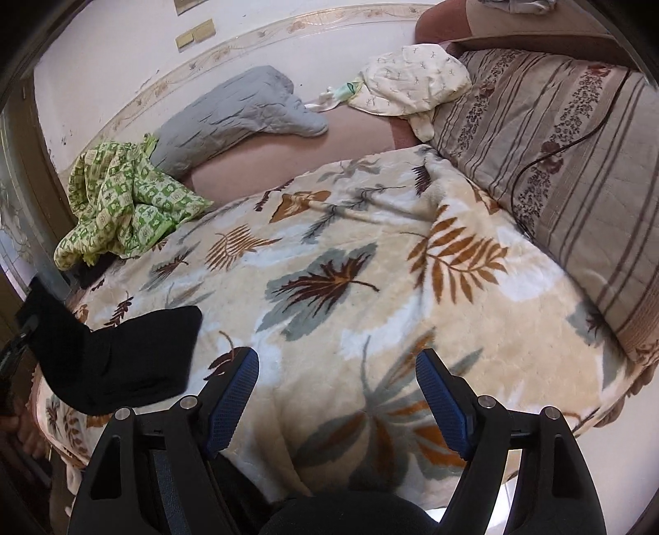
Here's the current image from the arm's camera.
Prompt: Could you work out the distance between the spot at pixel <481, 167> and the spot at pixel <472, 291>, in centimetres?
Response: 30.5

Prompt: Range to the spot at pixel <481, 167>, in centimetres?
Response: 37.7

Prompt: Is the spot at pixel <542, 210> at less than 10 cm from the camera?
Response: no

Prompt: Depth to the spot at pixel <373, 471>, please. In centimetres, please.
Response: 15.2

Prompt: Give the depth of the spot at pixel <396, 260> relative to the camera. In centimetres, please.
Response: 29.5

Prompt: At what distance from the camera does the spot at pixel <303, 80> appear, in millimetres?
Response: 706

